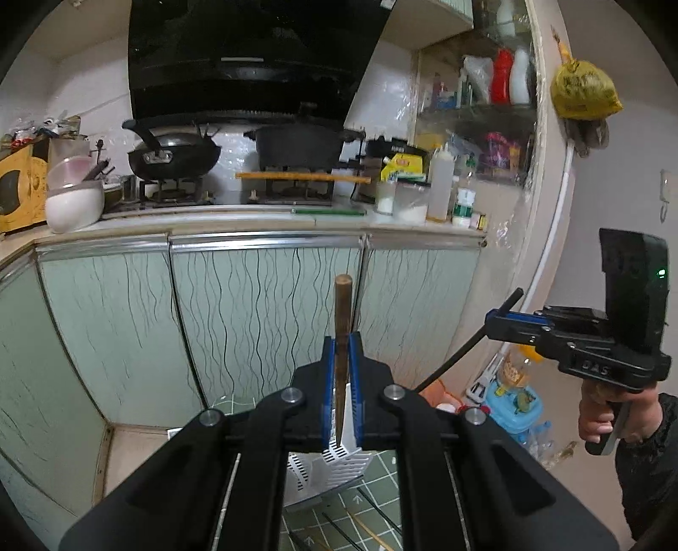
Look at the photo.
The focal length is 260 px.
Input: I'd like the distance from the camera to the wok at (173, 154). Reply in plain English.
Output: The estimated depth of the wok at (173, 154) from the camera is 52.6 cm.
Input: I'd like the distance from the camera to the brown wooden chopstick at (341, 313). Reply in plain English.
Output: The estimated depth of the brown wooden chopstick at (341, 313) from the camera is 10.6 cm.
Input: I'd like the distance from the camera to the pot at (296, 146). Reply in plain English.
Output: The estimated depth of the pot at (296, 146) from the camera is 67.4 cm.
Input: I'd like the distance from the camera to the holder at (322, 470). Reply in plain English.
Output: The estimated depth of the holder at (322, 470) from the camera is 23.5 cm.
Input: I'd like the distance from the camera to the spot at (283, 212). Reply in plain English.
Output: The estimated depth of the spot at (283, 212) from the camera is 58.5 cm.
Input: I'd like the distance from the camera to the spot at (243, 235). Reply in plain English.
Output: The estimated depth of the spot at (243, 235) from the camera is 51.6 cm.
